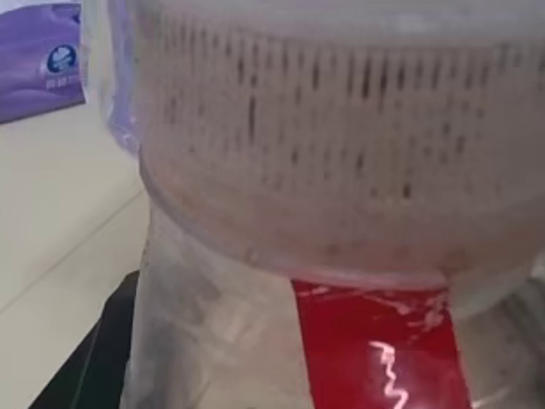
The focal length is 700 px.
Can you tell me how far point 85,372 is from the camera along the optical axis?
70 mm

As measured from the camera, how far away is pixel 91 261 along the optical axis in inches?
15.37

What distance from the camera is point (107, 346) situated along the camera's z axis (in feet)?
0.234

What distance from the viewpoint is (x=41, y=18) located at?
55.1 centimetres

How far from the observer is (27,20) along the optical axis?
0.546 metres

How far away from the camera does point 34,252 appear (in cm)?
39.4
